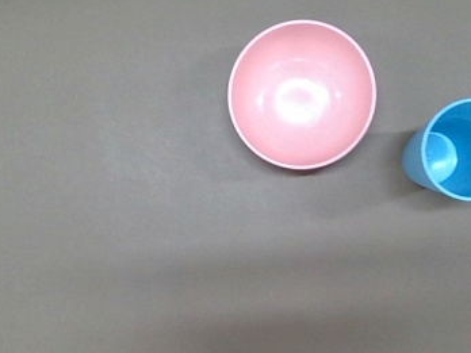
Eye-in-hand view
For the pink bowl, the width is 13.5cm.
